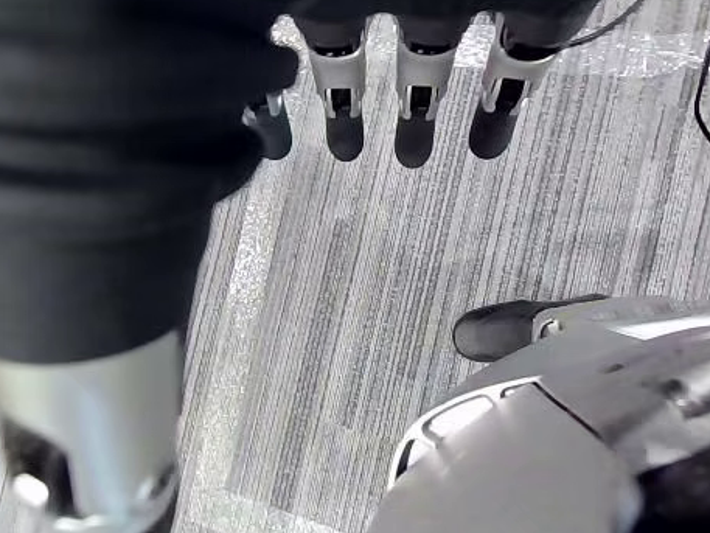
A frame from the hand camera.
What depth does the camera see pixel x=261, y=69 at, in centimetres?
5.8
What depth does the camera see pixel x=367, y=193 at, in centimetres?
62.6
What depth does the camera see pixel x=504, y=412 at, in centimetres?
17.5
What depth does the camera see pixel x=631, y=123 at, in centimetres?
56.2
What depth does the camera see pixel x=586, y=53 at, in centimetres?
57.7
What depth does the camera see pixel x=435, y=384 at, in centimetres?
59.4
